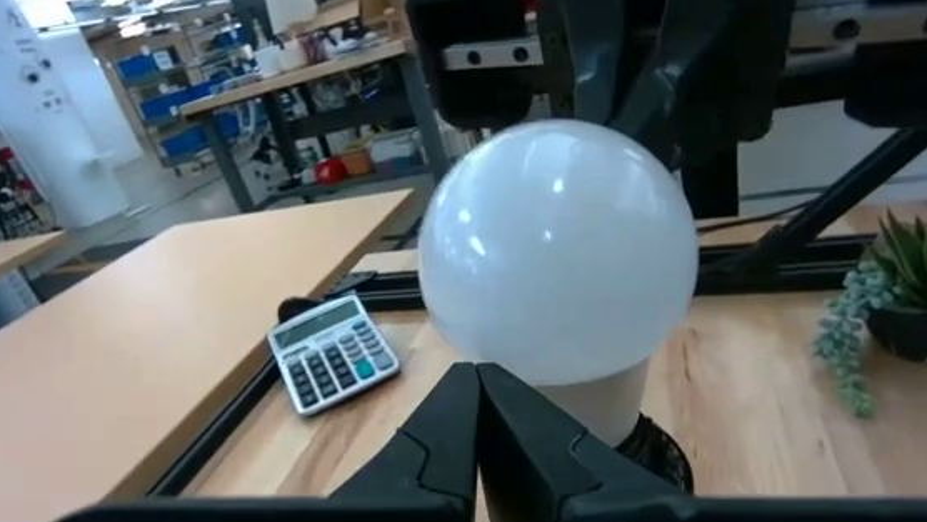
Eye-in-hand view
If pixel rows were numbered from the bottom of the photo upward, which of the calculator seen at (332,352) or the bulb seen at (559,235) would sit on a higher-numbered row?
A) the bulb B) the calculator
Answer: A) the bulb
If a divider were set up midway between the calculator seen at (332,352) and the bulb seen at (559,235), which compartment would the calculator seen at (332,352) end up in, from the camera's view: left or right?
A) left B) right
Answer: A) left
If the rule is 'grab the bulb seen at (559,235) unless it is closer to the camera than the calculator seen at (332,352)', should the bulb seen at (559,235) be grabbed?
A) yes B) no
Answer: B) no
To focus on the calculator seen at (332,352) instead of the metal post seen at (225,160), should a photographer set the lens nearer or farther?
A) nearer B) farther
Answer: A) nearer
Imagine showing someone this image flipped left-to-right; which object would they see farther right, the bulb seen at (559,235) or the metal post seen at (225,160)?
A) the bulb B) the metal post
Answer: B) the metal post
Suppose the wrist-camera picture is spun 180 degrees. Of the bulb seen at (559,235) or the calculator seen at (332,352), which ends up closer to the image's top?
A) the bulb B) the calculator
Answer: B) the calculator
